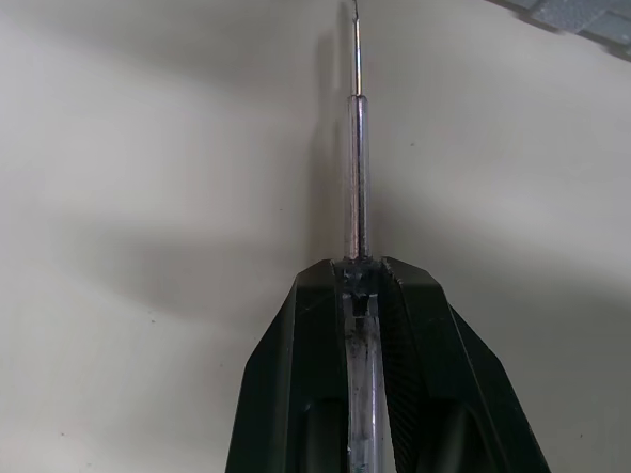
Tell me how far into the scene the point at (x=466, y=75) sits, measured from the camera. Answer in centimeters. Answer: Roughly 9.9 cm from the viewpoint.
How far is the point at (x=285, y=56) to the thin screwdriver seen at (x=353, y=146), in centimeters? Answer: Roughly 2.7 cm.
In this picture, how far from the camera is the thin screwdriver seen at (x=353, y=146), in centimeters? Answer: Somewhere near 9.9 cm.
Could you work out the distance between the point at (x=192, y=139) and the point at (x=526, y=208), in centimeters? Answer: Looks like 8.1 cm.
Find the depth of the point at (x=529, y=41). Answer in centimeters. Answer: Around 10.0 cm.
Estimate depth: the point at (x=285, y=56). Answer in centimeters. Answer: Estimated at 10.0 cm.
